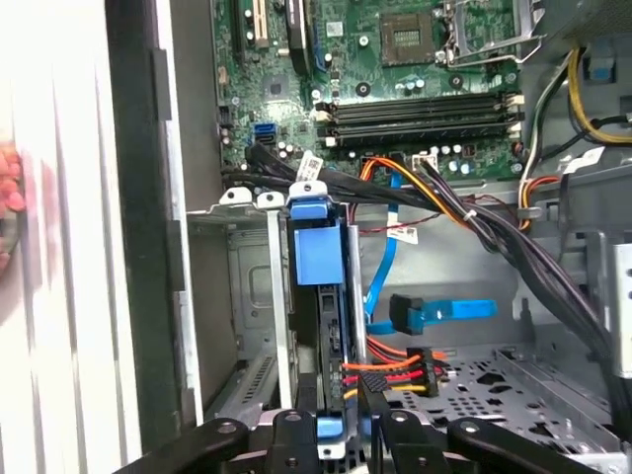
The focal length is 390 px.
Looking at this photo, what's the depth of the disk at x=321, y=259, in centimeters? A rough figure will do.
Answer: Depth: 18 cm.
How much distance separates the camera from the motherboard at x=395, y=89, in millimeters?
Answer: That's 316 mm.
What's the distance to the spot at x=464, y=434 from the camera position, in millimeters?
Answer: It's roughly 105 mm from the lens.
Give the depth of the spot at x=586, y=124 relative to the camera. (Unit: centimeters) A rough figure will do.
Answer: 28 cm from the camera.
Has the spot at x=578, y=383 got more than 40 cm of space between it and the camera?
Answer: No
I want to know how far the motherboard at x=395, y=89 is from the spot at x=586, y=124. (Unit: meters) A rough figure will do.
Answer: About 0.14 m, straight-line.
